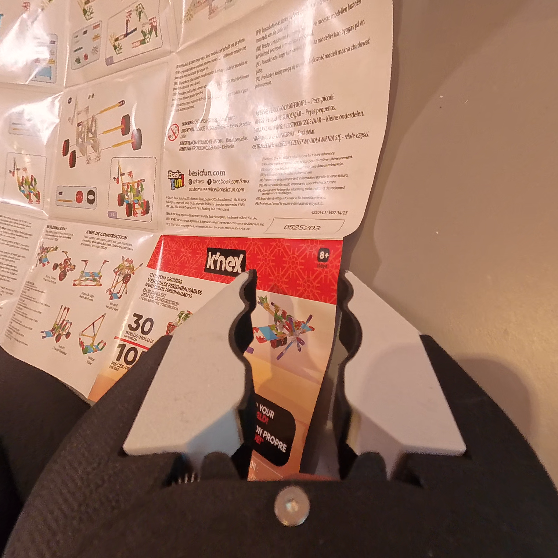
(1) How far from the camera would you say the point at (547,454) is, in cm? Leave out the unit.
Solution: 9.0
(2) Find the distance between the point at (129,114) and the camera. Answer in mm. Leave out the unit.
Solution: 303
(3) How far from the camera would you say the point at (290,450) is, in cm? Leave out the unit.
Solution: 14.4
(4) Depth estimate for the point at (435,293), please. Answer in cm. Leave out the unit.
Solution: 12.6
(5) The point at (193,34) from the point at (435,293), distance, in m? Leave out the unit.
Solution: 0.276
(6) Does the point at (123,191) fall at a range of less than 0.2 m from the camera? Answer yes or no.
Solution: No
